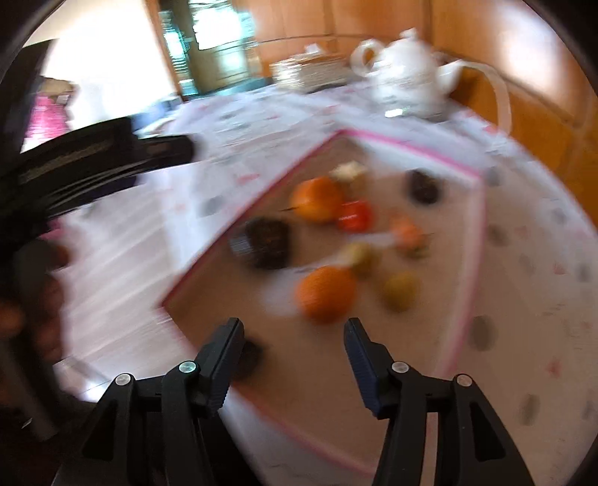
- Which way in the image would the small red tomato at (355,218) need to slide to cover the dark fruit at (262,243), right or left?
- left
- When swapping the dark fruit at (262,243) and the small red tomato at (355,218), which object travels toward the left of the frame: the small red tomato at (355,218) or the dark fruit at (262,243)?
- the small red tomato
